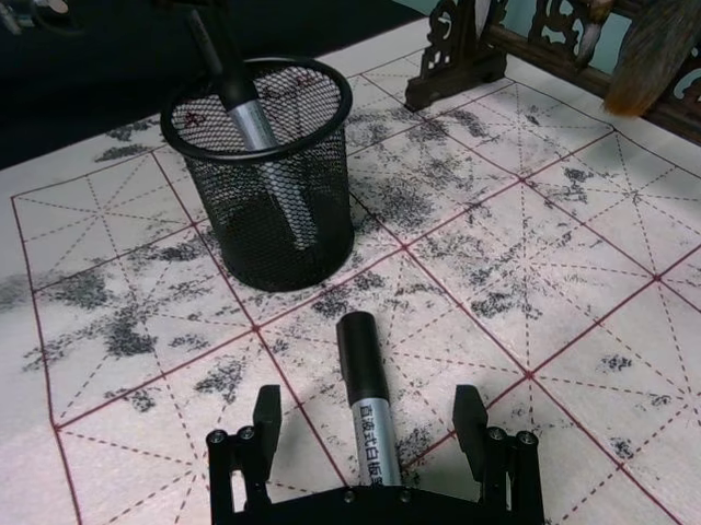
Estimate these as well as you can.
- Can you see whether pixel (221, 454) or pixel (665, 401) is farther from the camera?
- pixel (665, 401)
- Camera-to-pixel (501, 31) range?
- 12.2 inches
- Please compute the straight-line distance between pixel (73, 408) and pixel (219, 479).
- 5.1 inches
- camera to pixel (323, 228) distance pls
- 8.9 inches
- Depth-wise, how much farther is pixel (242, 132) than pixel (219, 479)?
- 3.8 inches
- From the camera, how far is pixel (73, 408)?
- 8.2 inches
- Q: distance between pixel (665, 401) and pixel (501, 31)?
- 10.3 inches
